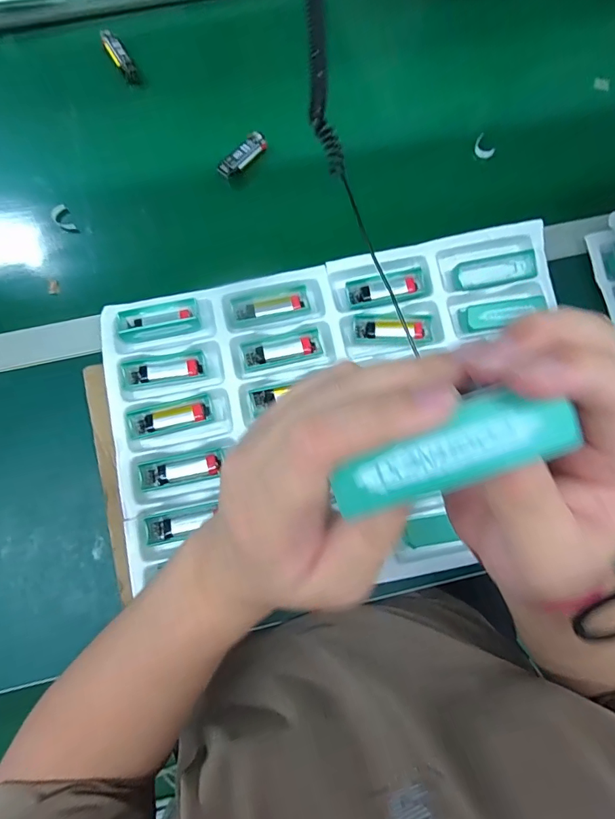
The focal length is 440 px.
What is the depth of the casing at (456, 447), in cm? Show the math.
Opposite edges: (330, 485), (575, 407)
Physical size ≈ 7.9 cm
Apparent size = √((575 − 330)² + (485 − 407)²) = 257 px
Distance from the camera = focal length × physical size / apparent size = 440 × 7.9 / 257 = 13.5 cm
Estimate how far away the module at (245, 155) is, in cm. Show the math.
Opposite edges: (221, 176), (264, 135)
Physical size ≈ 6.6 cm
Apparent size = √((264 − 221)² + (176 − 135)²) = 59 px
Distance from the camera = focal length × physical size / apparent size = 440 × 6.6 / 59 = 49.2 cm
